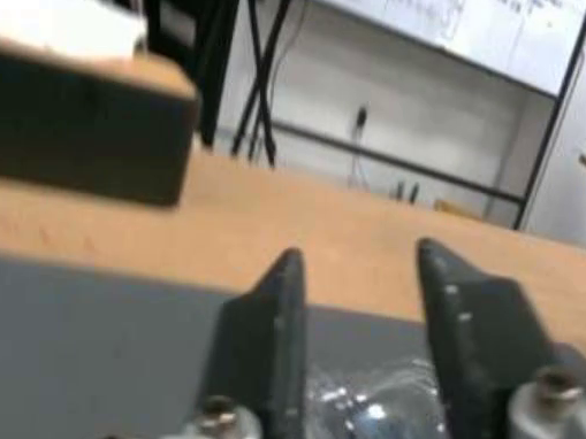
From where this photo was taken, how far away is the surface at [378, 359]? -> about 40.0cm
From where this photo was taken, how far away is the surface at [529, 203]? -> about 292.2cm
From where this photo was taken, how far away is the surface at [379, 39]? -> about 277.1cm
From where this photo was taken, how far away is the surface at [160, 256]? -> about 41.9cm
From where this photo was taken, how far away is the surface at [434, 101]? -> about 291.6cm
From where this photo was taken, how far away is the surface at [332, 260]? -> about 51.2cm
